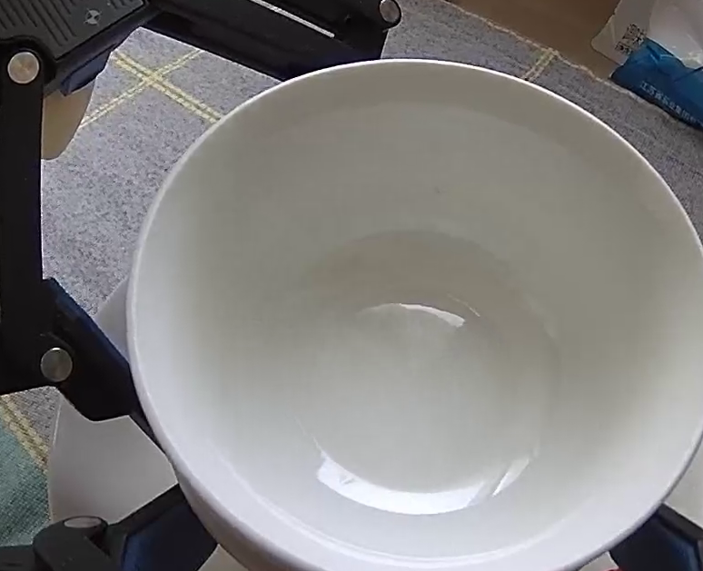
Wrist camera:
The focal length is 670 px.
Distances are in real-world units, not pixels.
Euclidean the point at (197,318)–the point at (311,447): 3.4 centimeters
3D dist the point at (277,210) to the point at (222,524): 6.4 centimeters
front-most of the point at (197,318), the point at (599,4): the point at (197,318)
